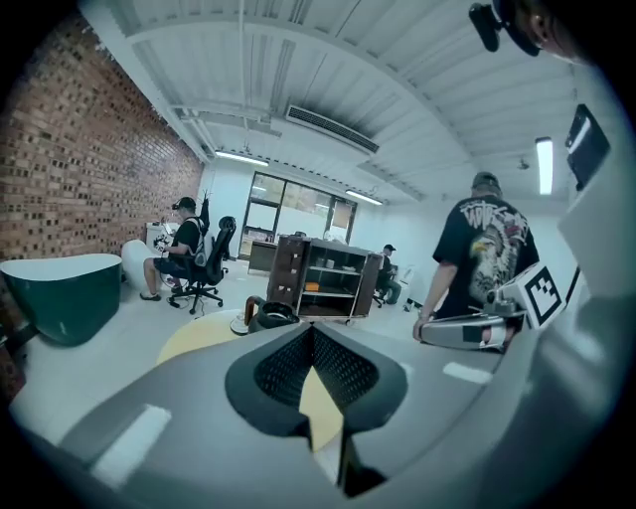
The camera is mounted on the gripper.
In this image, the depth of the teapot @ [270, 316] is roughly 0.3 m.
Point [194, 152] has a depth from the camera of 2.5 m.
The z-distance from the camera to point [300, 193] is 4.5 m.
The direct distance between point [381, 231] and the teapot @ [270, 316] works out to 5.0 m.
